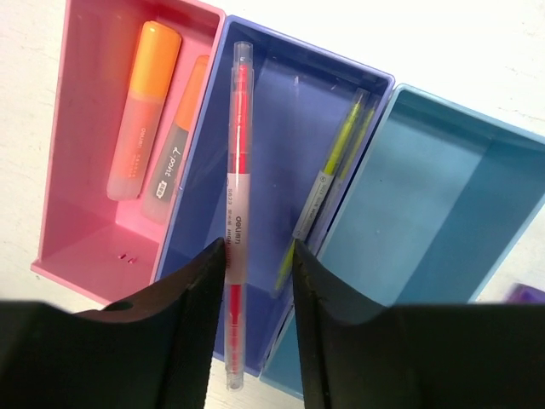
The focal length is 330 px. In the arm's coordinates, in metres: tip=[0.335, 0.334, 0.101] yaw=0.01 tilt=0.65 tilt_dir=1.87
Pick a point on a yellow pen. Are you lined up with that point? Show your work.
Yellow pen: at (324, 178)
Where the gripper would land if lowered straight down: (258, 246)
Offset right in the picture ≈ 0.023 m
Offset up in the picture ≈ 0.019 m
Picture right, in the arm's axes = (cos(yaw), sin(yaw)) = (cos(0.01), sin(0.01)) = (1.000, 0.010)
Picture up, in the arm's axes = (-sin(yaw), cos(yaw)) = (-0.010, 1.000)
Move = offset right × picture right + offset up × picture up = 0.023 × (1.000, 0.010) + 0.019 × (-0.010, 1.000) = (0.023, 0.019) m
Goal = tip + move = (0.335, 0.334) + (0.023, 0.019) = (0.358, 0.353) m
Length of the move = √(0.023² + 0.019²) = 0.030 m
Lined up (within 0.02 m)? 0.030 ≥ 0.02, so no
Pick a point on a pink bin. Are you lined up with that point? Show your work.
Pink bin: at (100, 247)
Where the gripper would land if lowered straight down: (258, 246)
Offset right in the picture ≈ -0.125 m
Offset up in the picture ≈ -0.032 m
Picture right, in the arm's axes = (cos(yaw), sin(yaw)) = (cos(0.01), sin(0.01)) = (1.000, 0.010)
Picture up, in the arm's axes = (-sin(yaw), cos(yaw)) = (-0.010, 1.000)
Move = offset right × picture right + offset up × picture up = -0.125 × (1.000, 0.010) + (-0.032) × (-0.010, 1.000) = (-0.125, -0.033) m
Goal = tip + move = (0.335, 0.334) + (-0.125, -0.033) = (0.210, 0.301) m
Length of the move = √((-0.125)² + (-0.033)²) = 0.129 m
Lined up (within 0.02 m)? 0.129 ≥ 0.02, so no
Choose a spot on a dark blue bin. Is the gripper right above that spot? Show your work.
Dark blue bin: at (307, 84)
Where the gripper would land if lowered straight down: (258, 246)
Offset right in the picture ≈ 0.010 m
Offset up in the picture ≈ 0.075 m
Picture right, in the arm's axes = (cos(yaw), sin(yaw)) = (cos(0.01), sin(0.01)) = (1.000, 0.010)
Picture up, in the arm's axes = (-sin(yaw), cos(yaw)) = (-0.010, 1.000)
Move = offset right × picture right + offset up × picture up = 0.010 × (1.000, 0.010) + 0.075 × (-0.010, 1.000) = (0.009, 0.075) m
Goal = tip + move = (0.335, 0.334) + (0.009, 0.075) = (0.344, 0.409) m
Length of the move = √(0.009² + 0.075²) = 0.076 m
Lined up (within 0.02 m)? 0.076 ≥ 0.02, so no
